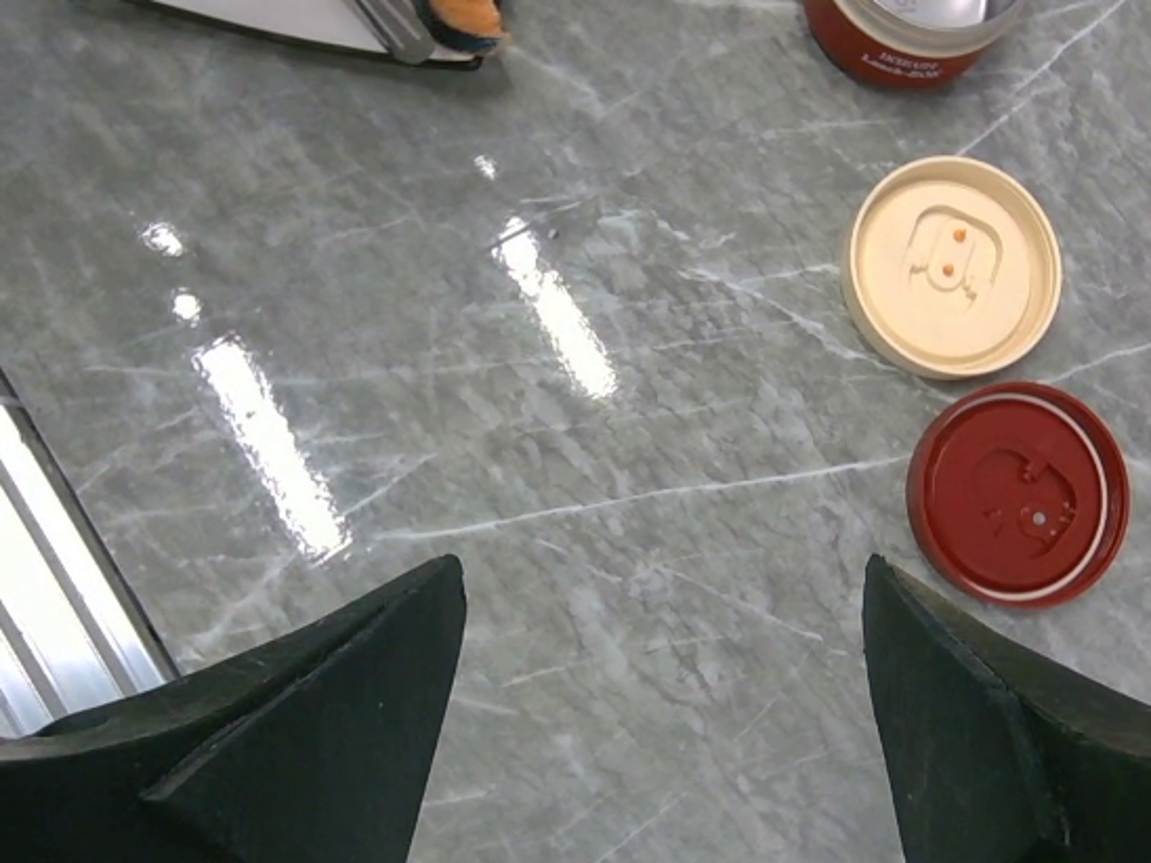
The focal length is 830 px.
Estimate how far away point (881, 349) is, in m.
0.434
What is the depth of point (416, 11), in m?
0.400
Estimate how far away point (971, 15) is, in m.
0.448
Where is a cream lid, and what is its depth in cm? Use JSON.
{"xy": [952, 265], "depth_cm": 44.2}
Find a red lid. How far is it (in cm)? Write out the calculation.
Location: (1015, 494)
Edges: (1017, 383), (1017, 603)
Size in pixels = 603 − 383 = 220 px
Real size ≈ 11.5 cm
Depth = focal length × real size / size in pixels = 830 × 11.5 / 220 = 43.4 cm
